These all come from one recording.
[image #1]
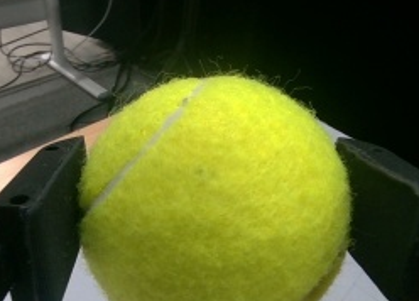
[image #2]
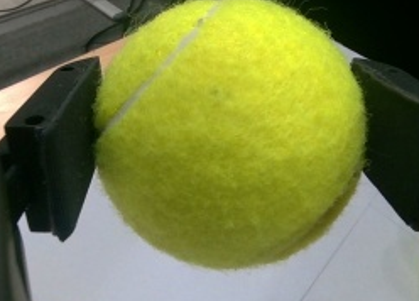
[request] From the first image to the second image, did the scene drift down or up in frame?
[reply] up
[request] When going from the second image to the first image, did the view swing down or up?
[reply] up
